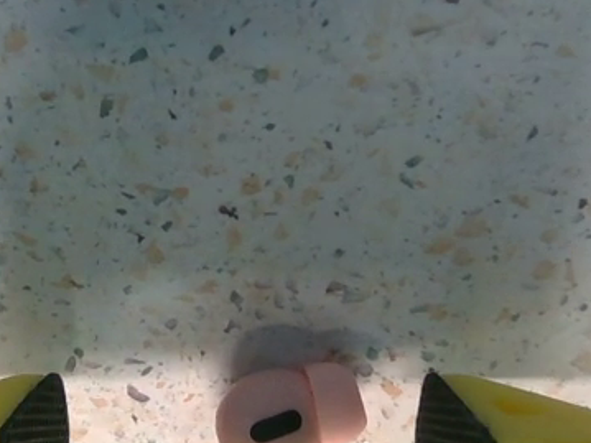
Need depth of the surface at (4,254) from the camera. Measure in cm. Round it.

around 9 cm

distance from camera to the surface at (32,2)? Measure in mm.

around 76 mm

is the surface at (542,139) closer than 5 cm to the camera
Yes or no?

no

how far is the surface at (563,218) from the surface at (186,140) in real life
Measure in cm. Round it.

around 5 cm

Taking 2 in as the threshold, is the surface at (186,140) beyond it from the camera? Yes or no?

yes

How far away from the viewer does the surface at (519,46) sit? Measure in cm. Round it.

around 8 cm

